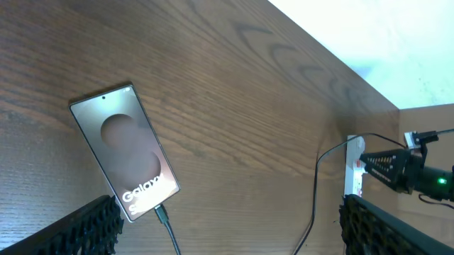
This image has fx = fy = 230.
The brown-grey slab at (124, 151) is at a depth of 29 cm.
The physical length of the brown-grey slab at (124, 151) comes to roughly 17 cm.
